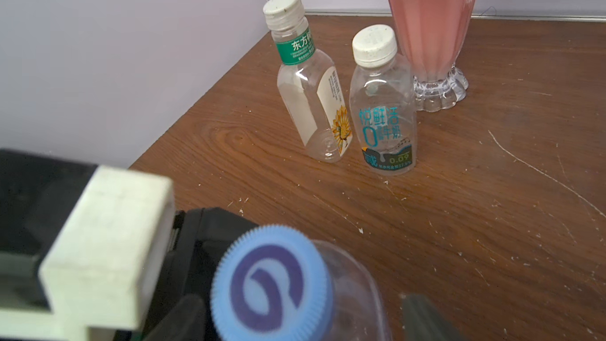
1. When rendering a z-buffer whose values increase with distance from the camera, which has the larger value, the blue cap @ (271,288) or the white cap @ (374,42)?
The white cap.
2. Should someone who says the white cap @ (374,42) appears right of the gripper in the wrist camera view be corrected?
No.
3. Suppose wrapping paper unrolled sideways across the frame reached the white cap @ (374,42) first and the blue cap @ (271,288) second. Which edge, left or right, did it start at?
Right.
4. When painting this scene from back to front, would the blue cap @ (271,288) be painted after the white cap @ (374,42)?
Yes.
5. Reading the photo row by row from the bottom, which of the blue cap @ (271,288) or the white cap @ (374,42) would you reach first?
The blue cap.
